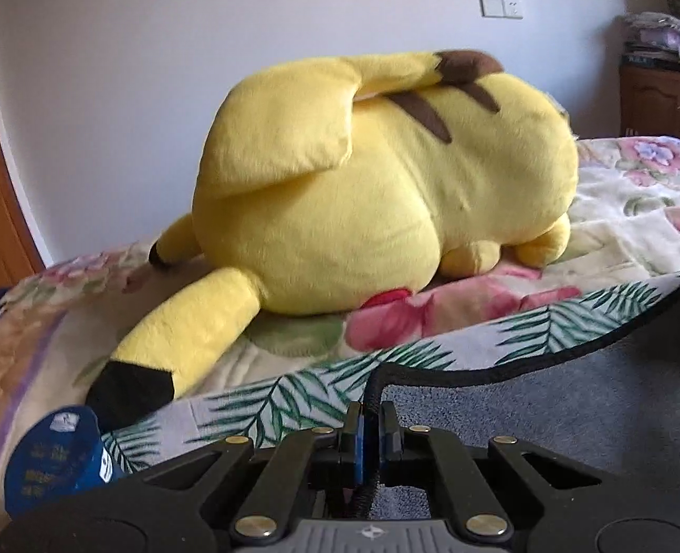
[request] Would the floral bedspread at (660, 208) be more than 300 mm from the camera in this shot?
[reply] Yes.
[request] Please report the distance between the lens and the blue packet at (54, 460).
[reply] Approximately 128 mm.
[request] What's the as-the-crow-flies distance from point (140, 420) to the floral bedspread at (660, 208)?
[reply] Approximately 647 mm.
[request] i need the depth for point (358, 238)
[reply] Approximately 295 mm.
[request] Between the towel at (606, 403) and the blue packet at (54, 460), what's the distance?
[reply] Approximately 279 mm.
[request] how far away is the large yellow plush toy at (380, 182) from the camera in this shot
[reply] Approximately 299 mm.
